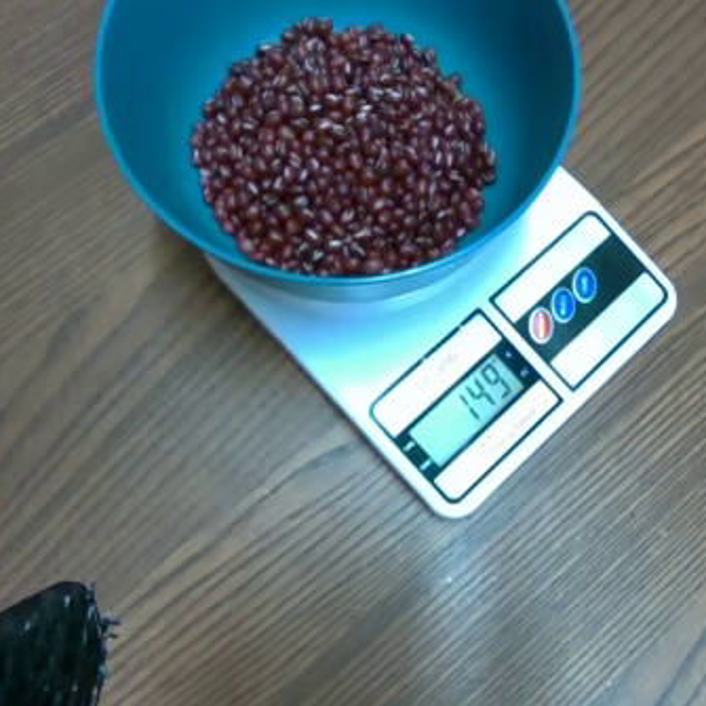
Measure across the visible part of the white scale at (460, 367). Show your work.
Physical span ≈ 15.0 cm
Opposite edges: (333, 399), (574, 181)
Span in the image = √((574 - 333)² + (399 - 181)²) = 325 px
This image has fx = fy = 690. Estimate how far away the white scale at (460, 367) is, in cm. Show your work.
Depth = focal length · physical span / span in the image = 690 · 15.0 / 325 = 31.8 cm
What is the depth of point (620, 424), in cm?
31.6
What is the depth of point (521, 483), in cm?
30.6
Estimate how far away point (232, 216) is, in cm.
27.5
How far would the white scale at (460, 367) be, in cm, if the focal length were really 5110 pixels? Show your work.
Depth = focal length · physical span / span in the image = 5110 · 15.0 / 325 = 235.8 cm
